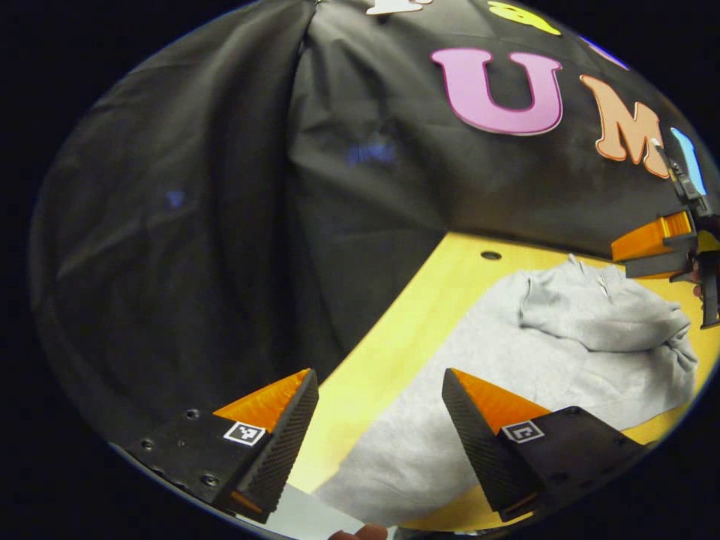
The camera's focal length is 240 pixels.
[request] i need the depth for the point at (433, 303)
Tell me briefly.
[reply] 0.353 m from the camera.
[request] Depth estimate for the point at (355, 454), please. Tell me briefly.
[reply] Roughly 0.147 m from the viewpoint.
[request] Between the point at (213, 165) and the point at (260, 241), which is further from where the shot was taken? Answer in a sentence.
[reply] The point at (260, 241) is further.
